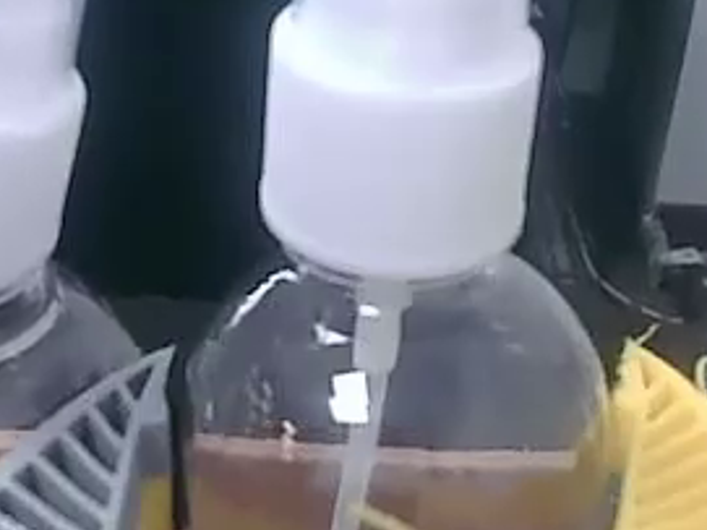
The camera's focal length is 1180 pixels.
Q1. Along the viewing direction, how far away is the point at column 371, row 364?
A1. 0.100 metres

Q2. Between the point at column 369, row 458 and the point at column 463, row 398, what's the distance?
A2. 0.010 metres

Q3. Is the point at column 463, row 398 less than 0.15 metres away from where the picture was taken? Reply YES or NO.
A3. YES

